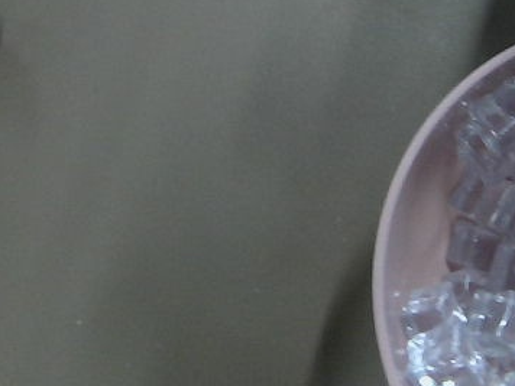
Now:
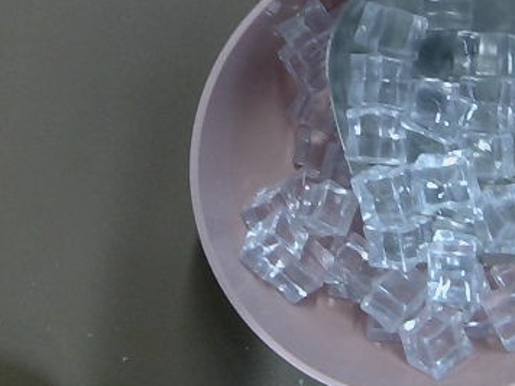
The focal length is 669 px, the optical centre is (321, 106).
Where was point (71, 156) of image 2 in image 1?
[188, 222]
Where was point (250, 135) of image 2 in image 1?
[414, 224]
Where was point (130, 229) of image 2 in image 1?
[246, 313]
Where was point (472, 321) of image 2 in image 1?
out of view
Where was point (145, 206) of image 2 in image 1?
[265, 288]
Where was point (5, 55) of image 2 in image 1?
[129, 100]
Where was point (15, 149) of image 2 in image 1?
[126, 206]
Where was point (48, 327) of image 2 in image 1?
out of view
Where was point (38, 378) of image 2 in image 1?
out of view
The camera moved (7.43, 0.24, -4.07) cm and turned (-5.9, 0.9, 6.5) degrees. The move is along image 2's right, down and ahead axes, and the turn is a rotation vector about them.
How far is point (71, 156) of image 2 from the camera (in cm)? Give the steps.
Match in image 1: (188, 222)
Lens distortion: small
With the camera's turn undone = (188, 222) rotated by (5.9, -0.9, -6.5) degrees = (189, 167)
Parallax in x = 189 - 71 = 118 px
Pixels from centre = 189 - 321 = -132 px
Depth = (focal length * move right - pixels from centre * move ahead) / parallax = (669 * 7.43 - (-132) * (-4.07)) / 118 = (4970.67 - 537.24) / 118 = 4433.43 / 118 = 37.6 cm
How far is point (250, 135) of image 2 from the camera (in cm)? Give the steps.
Match in image 1: (414, 224)
Lens distortion: small
With the camera's turn undone = (414, 224) rotated by (5.9, -0.9, -6.5) degrees = (411, 143)
Parallax in x = 411 - 250 = 161 px
Pixels from centre = 411 - 321 = 90 px
Depth = (focal length * move right - pixels from centre * move ahead) / parallax = (669 * 7.43 - 90 * (-4.07)) / 161 = (4970.67 - (-366.3)) / 161 = 5336.97 / 161 = 33.1 cm
